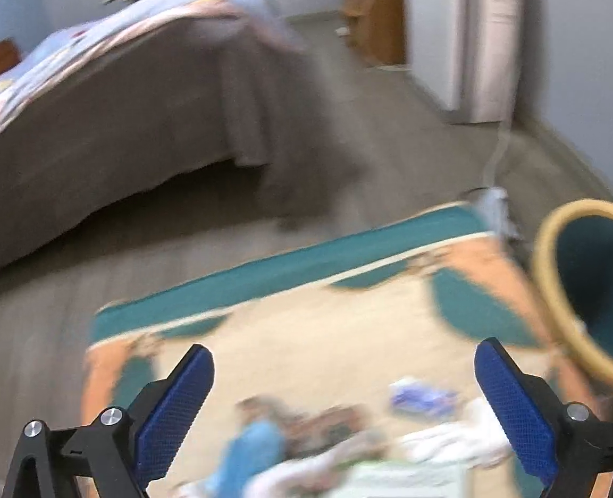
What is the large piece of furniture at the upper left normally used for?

It is normally used for sleeping.

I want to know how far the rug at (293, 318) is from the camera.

It's 320 mm away.

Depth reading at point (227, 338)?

Roughly 320 mm.

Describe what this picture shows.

A gripper with blue pads is held over a beige, green and orange rug with several small items on it, in a room with a bed draped in a dark grey cover and a round, yellow-rimmed object at the right.

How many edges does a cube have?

A cube has twelve edges.

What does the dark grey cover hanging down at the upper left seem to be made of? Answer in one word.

Fabric

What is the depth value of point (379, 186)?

Looks like 782 mm.

